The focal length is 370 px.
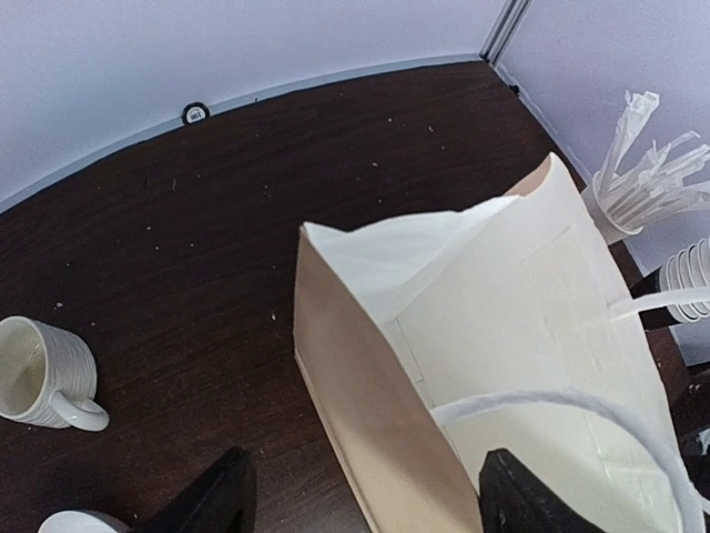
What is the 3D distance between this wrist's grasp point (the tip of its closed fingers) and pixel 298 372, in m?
0.26

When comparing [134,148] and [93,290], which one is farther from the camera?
[134,148]

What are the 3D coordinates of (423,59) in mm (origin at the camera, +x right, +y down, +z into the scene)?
(100, -375, 563)

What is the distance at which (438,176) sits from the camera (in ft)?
1.52

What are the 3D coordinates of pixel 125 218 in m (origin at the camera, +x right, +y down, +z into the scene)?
(-0.277, -0.068, 0.368)

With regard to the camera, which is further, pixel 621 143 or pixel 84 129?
pixel 84 129

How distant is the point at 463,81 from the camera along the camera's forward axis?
1.815 feet

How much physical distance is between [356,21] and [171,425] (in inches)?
21.71

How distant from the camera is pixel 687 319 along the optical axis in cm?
33.6

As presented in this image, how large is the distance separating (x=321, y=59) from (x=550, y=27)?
1.313 feet

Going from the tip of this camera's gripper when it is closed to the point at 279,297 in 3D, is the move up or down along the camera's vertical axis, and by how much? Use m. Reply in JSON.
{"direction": "up", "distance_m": 0.033}

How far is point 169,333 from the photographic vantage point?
33.5cm

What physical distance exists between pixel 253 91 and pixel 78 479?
53.5 centimetres

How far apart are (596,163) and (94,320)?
768mm

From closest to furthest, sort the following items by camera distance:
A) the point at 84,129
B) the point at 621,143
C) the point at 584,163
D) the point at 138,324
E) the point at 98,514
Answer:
the point at 98,514, the point at 621,143, the point at 138,324, the point at 84,129, the point at 584,163

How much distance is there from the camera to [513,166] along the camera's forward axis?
19.61 inches

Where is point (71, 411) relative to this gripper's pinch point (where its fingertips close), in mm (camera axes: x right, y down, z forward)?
(-243, 57, 135)

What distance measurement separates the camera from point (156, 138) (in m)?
0.41

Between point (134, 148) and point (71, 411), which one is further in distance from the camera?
point (134, 148)

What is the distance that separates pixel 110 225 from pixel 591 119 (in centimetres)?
73.0

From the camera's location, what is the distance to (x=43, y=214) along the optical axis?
13.71 inches

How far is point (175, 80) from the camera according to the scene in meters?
0.39

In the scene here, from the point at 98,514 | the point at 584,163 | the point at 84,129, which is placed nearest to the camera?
the point at 98,514

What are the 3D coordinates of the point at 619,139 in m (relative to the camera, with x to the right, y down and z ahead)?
(0.246, -0.133, 0.286)

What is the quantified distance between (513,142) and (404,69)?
0.688 ft

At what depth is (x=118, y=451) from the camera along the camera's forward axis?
28.2 centimetres

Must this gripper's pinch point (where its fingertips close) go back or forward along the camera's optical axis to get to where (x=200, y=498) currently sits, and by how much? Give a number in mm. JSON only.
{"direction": "back", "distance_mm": 28}
